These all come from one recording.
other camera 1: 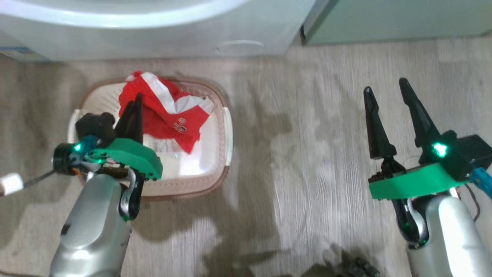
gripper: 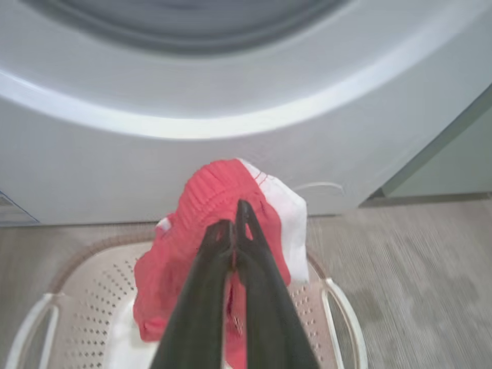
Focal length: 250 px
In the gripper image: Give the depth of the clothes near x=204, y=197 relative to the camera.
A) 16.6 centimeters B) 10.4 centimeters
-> B
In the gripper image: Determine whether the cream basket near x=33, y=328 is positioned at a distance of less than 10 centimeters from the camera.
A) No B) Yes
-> A
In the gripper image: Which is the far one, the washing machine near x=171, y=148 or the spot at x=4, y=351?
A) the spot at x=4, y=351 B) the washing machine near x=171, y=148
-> A
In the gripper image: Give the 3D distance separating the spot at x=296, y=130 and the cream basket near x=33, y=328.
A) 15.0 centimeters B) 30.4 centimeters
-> B
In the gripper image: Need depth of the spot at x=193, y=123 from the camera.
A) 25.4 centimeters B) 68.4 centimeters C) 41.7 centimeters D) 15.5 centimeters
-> A
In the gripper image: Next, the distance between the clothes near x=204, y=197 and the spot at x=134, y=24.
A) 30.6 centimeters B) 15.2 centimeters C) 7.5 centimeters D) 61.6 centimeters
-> B
